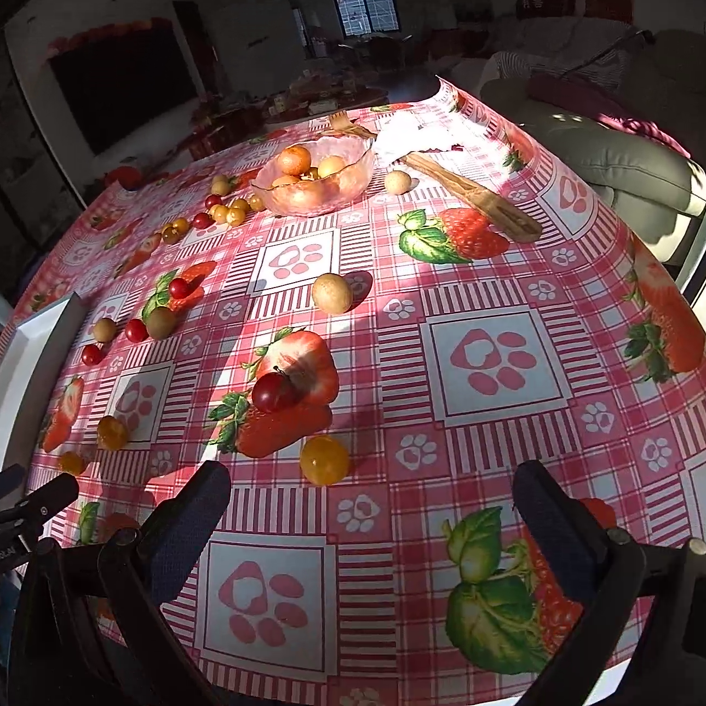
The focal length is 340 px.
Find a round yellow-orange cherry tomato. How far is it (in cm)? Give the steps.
Position in the image: (325, 459)
Edges: (299, 460), (349, 460)
Span in the image = 349 - 299 = 50 px
True span ≈ 2.3 cm
Distance from the camera = focal length × true span / span in the image = 340 × 2.3 / 50 = 15.6 cm
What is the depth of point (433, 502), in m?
0.14
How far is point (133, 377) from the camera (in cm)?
22.8
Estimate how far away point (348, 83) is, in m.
1.47
